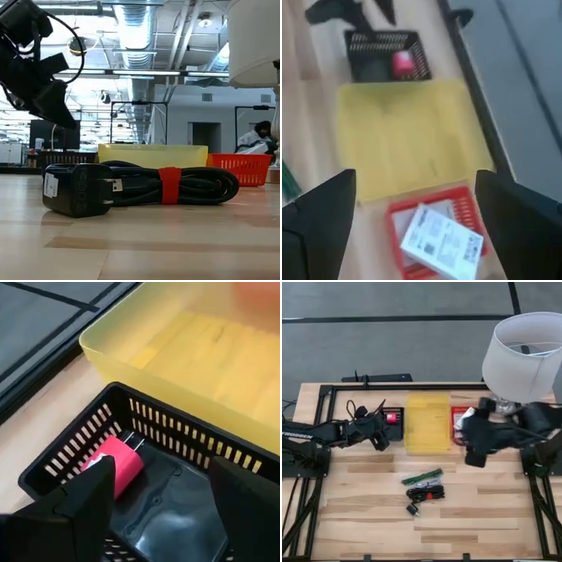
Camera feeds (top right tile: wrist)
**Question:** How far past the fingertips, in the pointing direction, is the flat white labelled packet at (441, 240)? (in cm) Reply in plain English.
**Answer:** The axial distance from the jaws to the flat white labelled packet at (441, 240) is 22.8 cm.

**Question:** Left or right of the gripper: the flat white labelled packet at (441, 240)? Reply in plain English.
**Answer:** To bring the tool in line with the flat white labelled packet at (441, 240), nudge it right.

